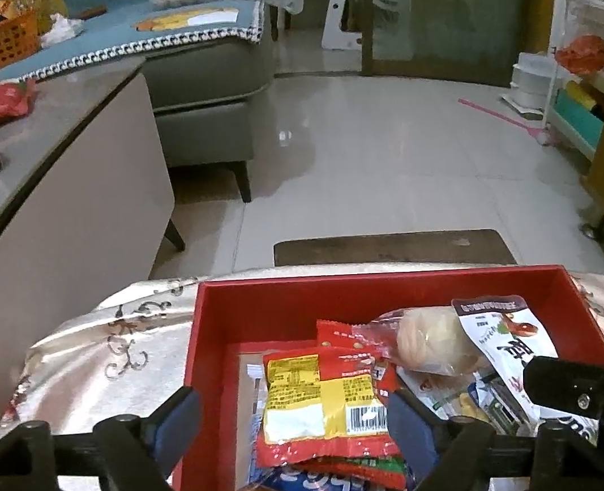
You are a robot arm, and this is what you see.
Operator: The silvery patterned cloth at <108, 346> vs pixel <137, 469>, which is nearer the lens? Tell me briefly. (Use "none" if it's out of view.)
Robot: pixel <137, 469>
Operator: How far is the yellow-and-red packet from me, looking through this camera? Tell me briefly. (Use "none" if it's out of view.)
Robot: Looks like 0.206 m.
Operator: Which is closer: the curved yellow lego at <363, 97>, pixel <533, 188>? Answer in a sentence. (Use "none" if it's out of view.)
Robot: none
Operator: Looking at this photo, is pixel <254, 291> or pixel <47, 4> farther from where the picture was taken? Answer in a sentence.
Robot: The more distant is pixel <47, 4>.
Operator: Where in the image can you see the grey counter? (Use "none" if it's out of view.)
Robot: <24, 188>
Operator: Tell me the distance from the viewpoint to pixel <415, 287>. Tell me briefly.
Robot: Close to 0.294 m.
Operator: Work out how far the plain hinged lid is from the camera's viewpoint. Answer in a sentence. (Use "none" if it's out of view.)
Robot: none
